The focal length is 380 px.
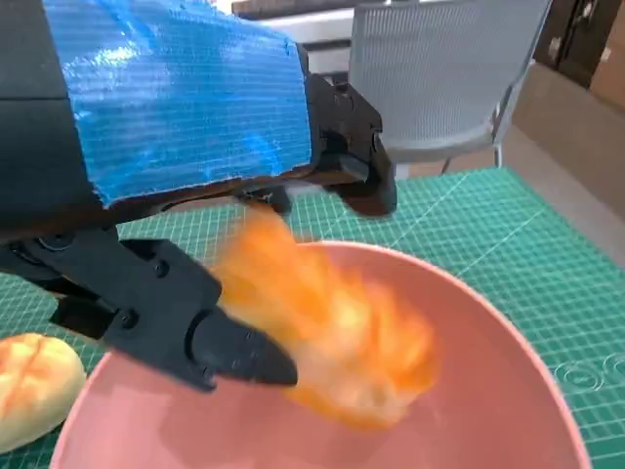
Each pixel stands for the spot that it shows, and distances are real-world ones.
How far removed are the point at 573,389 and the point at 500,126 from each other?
1.01 m

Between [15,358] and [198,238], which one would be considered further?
[198,238]

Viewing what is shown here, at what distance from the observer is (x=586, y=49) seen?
2246 mm

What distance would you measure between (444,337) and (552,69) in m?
3.10

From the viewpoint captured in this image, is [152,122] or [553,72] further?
[553,72]

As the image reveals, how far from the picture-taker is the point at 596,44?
85.40 inches

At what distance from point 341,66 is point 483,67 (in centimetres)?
36.5

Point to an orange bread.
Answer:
(342, 333)

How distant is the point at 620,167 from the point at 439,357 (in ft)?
6.53

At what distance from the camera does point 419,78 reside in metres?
0.92

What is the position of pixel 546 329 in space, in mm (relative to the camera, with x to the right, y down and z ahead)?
(172, 68, 278)

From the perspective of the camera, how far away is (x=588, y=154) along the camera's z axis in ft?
5.83

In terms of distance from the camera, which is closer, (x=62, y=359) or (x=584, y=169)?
(x=62, y=359)

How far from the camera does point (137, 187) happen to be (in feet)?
0.20

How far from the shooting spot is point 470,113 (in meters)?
1.02

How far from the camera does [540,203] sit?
0.40 meters

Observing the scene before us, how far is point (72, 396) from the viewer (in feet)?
0.81

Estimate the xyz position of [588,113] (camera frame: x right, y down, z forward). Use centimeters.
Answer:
(152.7, -67.8, 209.0)
